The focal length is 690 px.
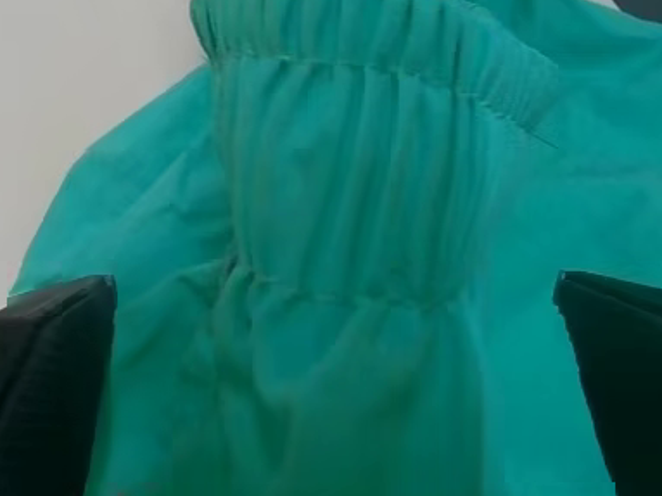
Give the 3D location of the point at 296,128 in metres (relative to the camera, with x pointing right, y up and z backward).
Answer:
(-0.005, 0.017, -0.099)

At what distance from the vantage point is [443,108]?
10.0 cm

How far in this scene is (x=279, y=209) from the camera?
101 mm

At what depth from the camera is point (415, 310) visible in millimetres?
108

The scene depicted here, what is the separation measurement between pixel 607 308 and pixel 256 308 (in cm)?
5.0

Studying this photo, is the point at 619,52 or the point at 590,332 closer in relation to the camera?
the point at 590,332

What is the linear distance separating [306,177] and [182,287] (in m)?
0.039

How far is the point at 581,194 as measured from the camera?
0.217 m

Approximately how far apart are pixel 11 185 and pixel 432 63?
194mm

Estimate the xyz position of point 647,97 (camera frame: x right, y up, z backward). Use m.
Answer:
(0.106, 0.051, -0.234)

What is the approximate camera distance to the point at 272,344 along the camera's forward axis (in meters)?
0.104

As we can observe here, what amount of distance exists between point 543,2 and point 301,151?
0.598 ft

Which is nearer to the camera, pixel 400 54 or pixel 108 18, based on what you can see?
pixel 400 54

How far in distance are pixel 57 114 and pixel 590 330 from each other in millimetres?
221

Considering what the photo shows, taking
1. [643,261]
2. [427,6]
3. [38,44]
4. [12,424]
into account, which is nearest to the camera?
[12,424]

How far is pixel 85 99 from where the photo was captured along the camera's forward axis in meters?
0.258

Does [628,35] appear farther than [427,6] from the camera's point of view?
Yes

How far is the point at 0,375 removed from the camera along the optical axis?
66 mm

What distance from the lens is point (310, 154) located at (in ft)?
0.324

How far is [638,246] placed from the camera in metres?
0.206

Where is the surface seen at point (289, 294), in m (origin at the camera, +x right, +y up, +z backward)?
(-0.006, -0.007, -0.104)

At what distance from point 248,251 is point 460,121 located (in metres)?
0.038

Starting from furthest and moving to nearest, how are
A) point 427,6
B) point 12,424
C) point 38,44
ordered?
point 38,44 → point 427,6 → point 12,424
